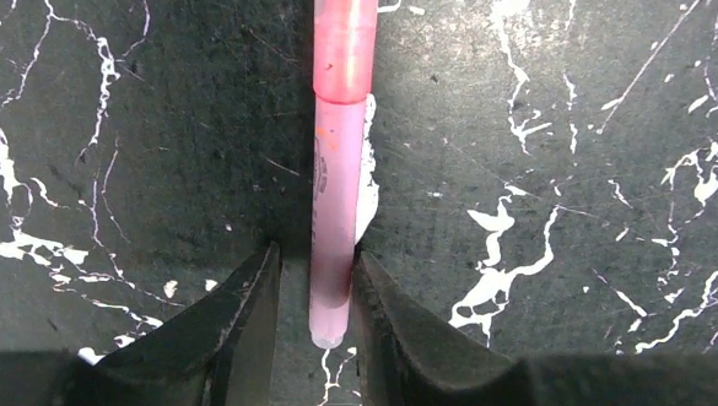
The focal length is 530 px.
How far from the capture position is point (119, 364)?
64 millimetres

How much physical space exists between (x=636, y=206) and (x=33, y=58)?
0.505ft

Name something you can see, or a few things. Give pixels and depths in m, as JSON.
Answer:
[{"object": "pink plastic pen", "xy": [344, 133], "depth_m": 0.116}]

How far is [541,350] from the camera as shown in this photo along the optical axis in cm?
18.4

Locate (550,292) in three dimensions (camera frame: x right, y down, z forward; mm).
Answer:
(58, 27, 167)

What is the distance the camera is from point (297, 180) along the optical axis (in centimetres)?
13.4

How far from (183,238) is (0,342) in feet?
0.251

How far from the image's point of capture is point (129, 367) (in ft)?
0.200

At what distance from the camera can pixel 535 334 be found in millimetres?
178

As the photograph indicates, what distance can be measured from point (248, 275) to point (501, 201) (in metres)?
0.069

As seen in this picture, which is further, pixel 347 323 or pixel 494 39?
pixel 347 323

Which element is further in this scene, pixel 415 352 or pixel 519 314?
pixel 519 314

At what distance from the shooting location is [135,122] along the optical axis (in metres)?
0.119

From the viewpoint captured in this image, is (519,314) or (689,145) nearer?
(689,145)

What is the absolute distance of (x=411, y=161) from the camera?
0.437 feet

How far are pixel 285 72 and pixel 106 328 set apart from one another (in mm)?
102

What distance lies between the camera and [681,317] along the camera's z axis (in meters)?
0.180

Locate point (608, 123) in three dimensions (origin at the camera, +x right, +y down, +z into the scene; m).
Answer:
(0.060, -0.019, 0.132)
